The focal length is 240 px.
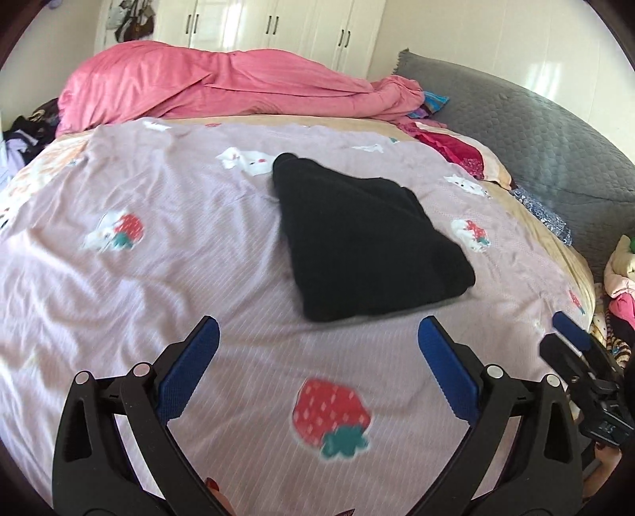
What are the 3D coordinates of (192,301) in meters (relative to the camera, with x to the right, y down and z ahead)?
(-0.113, 0.044, 0.197)

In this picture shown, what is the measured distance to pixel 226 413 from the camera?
0.131 metres

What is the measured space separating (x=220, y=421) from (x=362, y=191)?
11.14 inches

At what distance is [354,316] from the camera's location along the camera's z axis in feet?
0.689

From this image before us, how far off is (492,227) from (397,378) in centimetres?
42.7

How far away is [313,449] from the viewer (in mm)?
126

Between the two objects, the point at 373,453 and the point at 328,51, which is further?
the point at 328,51

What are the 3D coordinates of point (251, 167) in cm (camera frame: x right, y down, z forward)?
(-11.6, -14.9, 40.1)

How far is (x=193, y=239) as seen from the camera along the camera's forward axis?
0.258 meters

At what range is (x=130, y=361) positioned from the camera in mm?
132

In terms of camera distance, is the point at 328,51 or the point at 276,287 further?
the point at 328,51

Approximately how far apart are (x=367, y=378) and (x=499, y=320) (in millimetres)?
199

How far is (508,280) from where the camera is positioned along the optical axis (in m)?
0.314

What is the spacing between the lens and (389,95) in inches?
43.34

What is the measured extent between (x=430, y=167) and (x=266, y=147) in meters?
0.460

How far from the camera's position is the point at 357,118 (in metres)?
1.054

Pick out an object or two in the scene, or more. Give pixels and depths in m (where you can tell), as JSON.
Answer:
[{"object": "pink duvet", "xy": [222, 81], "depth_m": 0.672}, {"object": "grey quilted pillow", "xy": [516, 127]}, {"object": "black garment", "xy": [357, 238], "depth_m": 0.211}, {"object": "lilac strawberry-print sheet", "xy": [159, 258], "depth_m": 0.222}]
